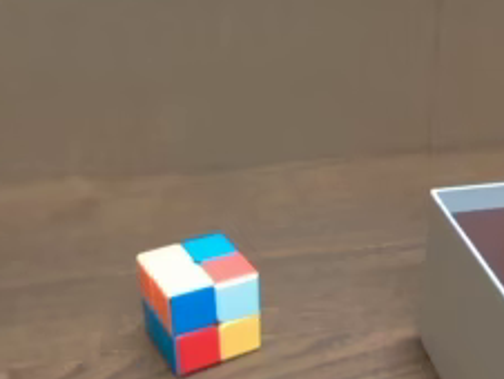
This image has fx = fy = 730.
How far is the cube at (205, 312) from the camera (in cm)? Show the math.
Real span ≈ 6.7 cm
Edges: (186, 242), (219, 363)
Span in pixels = √((219 - 186)² + (363 - 242)²) = 125 px
Depth = focal length · real span / span in pixels = 730 · 6.7 / 125 = 39.1 cm
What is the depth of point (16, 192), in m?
0.574
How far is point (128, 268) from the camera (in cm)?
47.3
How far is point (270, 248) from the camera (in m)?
0.497
